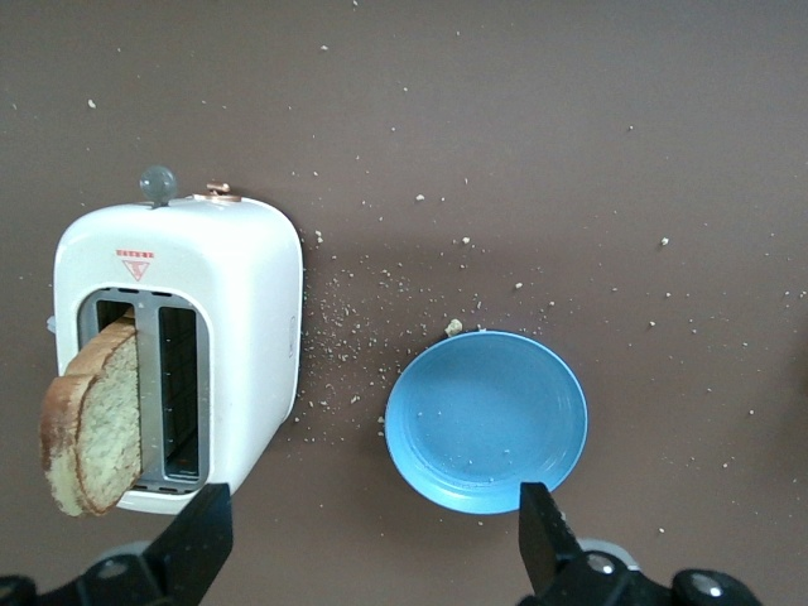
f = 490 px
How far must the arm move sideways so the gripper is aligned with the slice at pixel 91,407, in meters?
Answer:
Left: 0.17 meters
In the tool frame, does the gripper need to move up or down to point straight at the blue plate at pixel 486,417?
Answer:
Down
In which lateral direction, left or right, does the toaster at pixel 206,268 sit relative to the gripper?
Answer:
Left
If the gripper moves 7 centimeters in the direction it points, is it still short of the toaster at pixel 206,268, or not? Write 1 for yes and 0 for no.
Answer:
1
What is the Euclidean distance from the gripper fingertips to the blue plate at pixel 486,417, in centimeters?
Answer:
34 centimeters
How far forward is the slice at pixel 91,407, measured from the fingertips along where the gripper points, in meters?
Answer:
0.11 meters
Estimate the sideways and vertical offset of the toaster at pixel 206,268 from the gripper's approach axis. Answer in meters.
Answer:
Left: 0.12 meters, up: 0.07 meters
